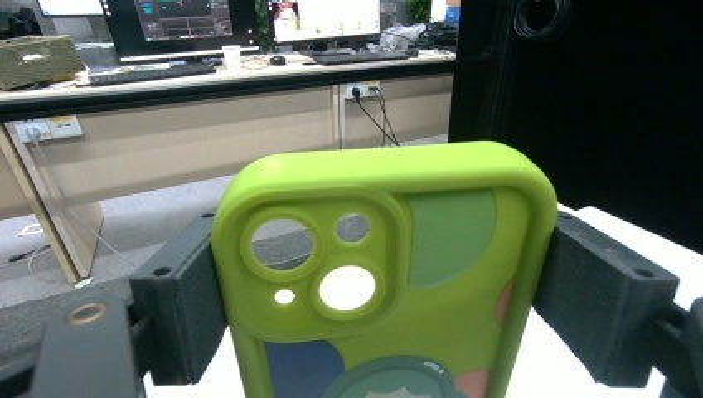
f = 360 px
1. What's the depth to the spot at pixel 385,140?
1.84 m
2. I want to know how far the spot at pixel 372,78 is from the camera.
1.15 m
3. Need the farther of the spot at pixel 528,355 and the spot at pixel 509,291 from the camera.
the spot at pixel 528,355
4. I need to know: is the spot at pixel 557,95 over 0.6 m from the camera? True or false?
true
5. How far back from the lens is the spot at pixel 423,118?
1.91 m
